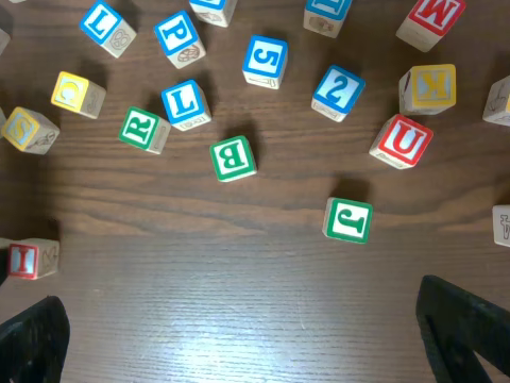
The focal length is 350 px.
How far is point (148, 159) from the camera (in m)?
0.317
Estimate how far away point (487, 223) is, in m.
0.271
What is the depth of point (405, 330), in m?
0.279
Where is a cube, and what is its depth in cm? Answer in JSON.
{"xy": [341, 86], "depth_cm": 26.1}
